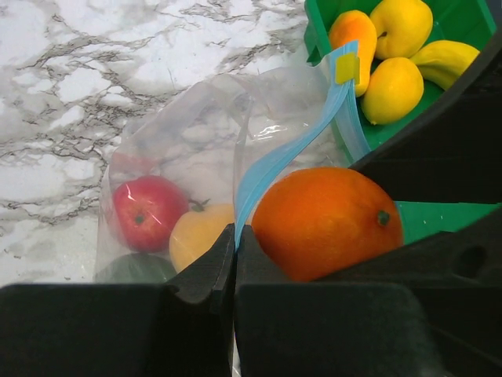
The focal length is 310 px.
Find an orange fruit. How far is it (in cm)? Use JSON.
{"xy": [325, 220], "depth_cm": 12.7}
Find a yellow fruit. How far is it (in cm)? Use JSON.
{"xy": [394, 90], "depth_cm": 35.1}
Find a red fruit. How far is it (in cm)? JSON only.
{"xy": [150, 203], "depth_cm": 27.8}
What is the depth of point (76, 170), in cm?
33.6
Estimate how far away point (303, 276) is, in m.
0.128
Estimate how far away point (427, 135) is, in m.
0.135
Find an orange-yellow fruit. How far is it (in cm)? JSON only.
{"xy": [353, 25], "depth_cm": 36.6}
